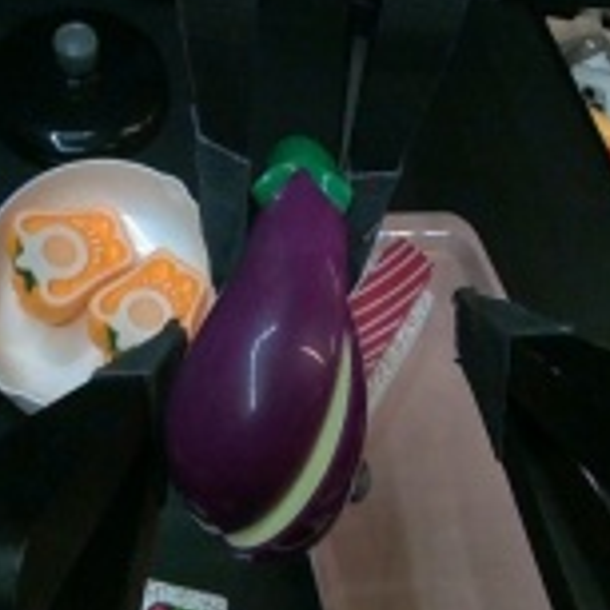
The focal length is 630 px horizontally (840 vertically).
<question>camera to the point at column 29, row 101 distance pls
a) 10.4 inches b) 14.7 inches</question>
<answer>b) 14.7 inches</answer>
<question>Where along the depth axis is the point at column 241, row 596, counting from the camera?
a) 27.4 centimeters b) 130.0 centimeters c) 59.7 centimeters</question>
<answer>a) 27.4 centimeters</answer>
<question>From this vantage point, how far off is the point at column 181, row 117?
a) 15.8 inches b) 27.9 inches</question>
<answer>a) 15.8 inches</answer>
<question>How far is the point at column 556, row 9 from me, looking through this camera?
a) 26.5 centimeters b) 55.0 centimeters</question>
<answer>b) 55.0 centimeters</answer>
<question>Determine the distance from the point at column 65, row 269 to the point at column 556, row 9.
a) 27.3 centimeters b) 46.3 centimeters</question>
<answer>b) 46.3 centimeters</answer>
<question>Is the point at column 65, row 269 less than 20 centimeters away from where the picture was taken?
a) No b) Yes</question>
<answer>a) No</answer>
